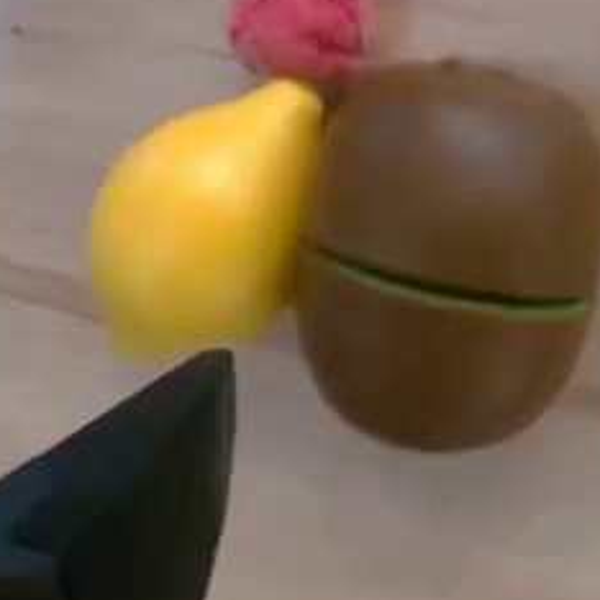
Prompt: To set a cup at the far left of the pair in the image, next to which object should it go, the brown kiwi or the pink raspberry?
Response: the pink raspberry

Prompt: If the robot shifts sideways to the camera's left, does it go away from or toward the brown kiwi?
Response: away from

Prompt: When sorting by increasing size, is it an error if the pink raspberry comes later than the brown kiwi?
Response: yes

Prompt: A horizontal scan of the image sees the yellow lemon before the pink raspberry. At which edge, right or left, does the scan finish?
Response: right

